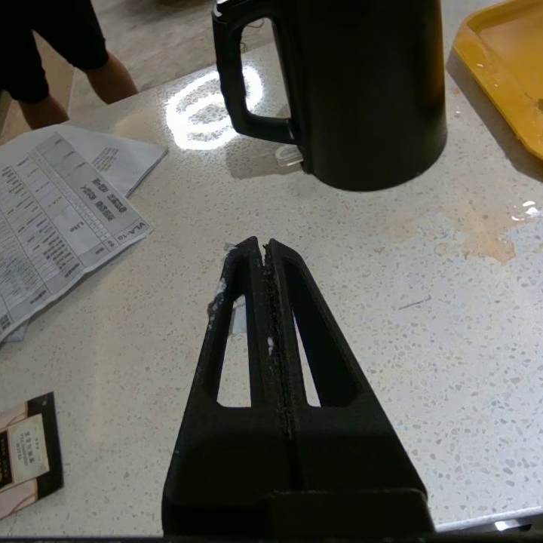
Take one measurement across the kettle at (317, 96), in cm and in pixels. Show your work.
True span ≈ 18.8 cm
Edges: (222, 96), (445, 96)
Span in pixels = 445 − 222 = 223 px
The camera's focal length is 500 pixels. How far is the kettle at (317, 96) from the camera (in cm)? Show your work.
Depth = focal length × true span ÷ span in pixels = 500 × 18.8 ÷ 223 = 42.2 cm
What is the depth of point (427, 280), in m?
0.38
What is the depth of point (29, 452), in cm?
41.5
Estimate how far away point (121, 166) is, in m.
0.59
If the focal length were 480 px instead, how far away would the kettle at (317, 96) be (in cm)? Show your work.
Depth = focal length × true span ÷ span in pixels = 480 × 18.8 ÷ 223 = 40.5 cm
